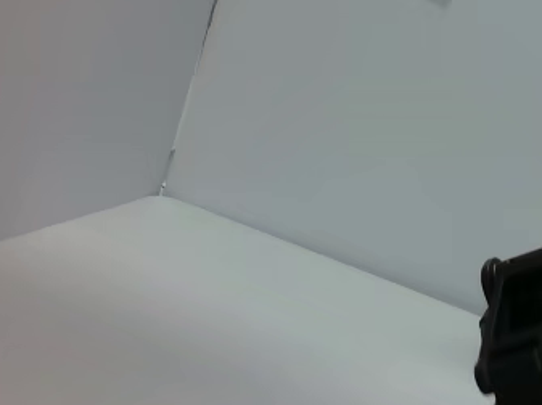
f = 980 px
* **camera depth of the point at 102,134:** 0.822 m
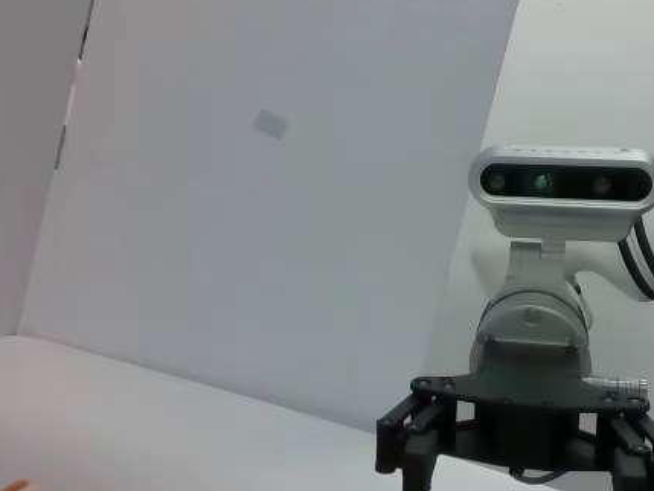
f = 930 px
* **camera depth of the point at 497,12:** 0.874 m
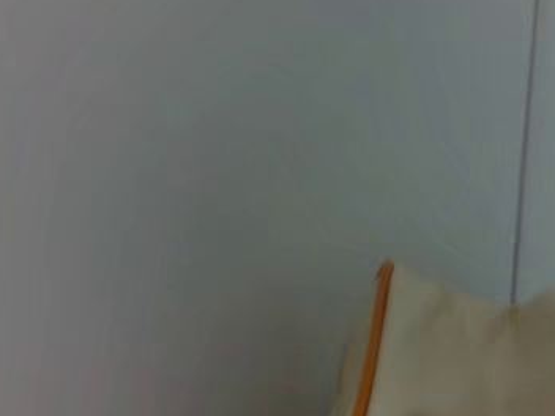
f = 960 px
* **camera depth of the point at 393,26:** 0.364 m
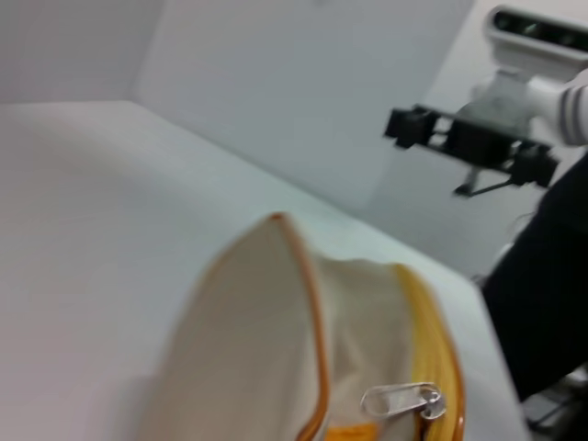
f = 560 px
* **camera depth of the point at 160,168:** 0.667 m
